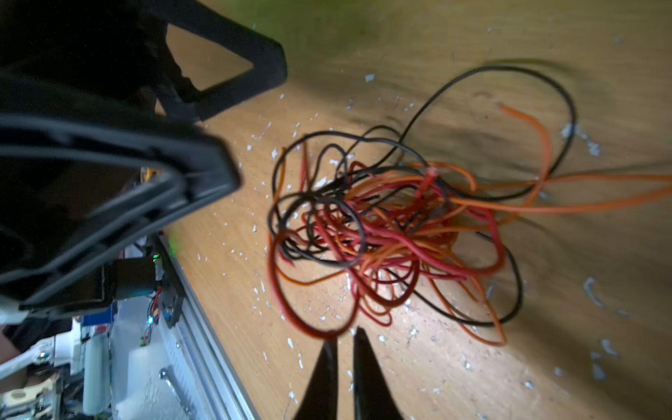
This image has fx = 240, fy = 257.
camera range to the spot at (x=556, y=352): 103 mm
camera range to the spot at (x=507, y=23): 118 mm
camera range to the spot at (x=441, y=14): 139 mm
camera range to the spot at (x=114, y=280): 360 mm
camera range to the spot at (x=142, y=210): 65 mm
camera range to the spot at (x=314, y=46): 206 mm
